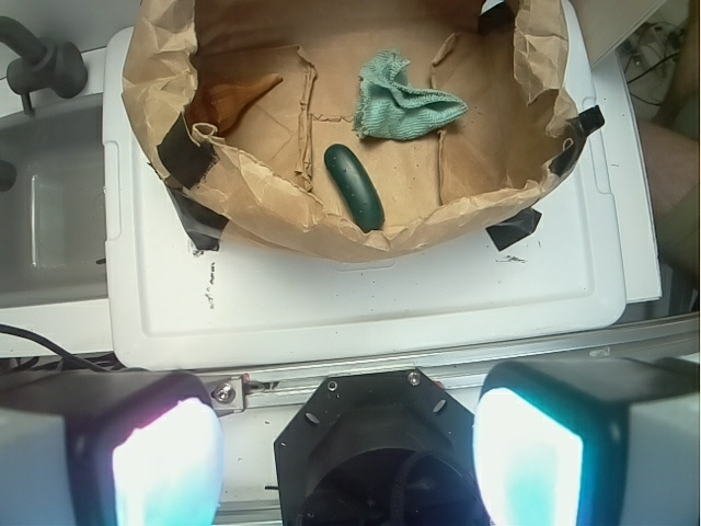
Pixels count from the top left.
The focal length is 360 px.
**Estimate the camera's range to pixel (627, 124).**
28.5 cm

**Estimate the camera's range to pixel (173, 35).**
18.8 cm

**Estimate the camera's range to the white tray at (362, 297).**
28.1 cm

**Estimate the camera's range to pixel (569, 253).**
27.9 cm

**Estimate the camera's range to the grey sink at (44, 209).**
34.6 cm

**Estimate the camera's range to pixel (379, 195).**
28.7 cm

